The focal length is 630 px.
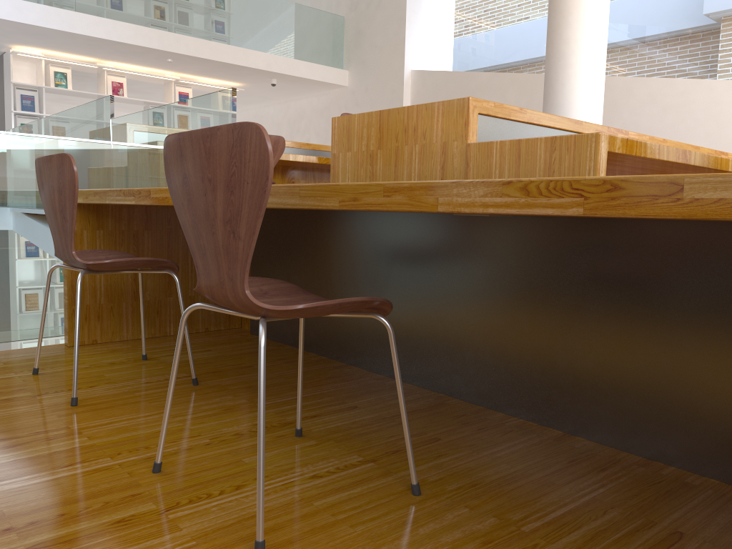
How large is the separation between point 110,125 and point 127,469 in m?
3.34

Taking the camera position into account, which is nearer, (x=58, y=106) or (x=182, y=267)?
(x=182, y=267)

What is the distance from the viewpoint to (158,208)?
2.65 metres

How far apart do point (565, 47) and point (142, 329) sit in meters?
3.64

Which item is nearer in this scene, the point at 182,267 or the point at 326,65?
the point at 182,267

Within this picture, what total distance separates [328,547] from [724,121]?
224 inches

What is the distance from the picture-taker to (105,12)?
6925mm

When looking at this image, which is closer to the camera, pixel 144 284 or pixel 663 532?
pixel 663 532

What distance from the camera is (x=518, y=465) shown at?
1422 millimetres

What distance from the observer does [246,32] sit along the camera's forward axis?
806 centimetres

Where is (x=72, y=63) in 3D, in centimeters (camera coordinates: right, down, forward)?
(-357, -257, 770)

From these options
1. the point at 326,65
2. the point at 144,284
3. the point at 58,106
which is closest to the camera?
the point at 144,284

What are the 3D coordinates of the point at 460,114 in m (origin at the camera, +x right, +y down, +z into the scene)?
(0.32, -0.55, 2.17)

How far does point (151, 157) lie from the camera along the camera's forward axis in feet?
8.85

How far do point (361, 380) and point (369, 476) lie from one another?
2.50 feet

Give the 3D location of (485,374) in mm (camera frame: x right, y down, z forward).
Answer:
(345, 289, 1836)

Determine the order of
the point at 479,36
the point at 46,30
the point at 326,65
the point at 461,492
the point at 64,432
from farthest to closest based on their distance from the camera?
the point at 326,65
the point at 479,36
the point at 46,30
the point at 64,432
the point at 461,492

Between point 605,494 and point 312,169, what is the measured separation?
422 cm

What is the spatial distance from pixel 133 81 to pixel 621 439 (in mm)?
9140

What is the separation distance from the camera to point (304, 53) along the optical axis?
8664 millimetres

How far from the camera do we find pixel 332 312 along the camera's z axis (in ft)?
3.70

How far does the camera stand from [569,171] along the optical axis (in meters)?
1.85

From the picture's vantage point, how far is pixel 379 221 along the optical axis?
2.15 metres
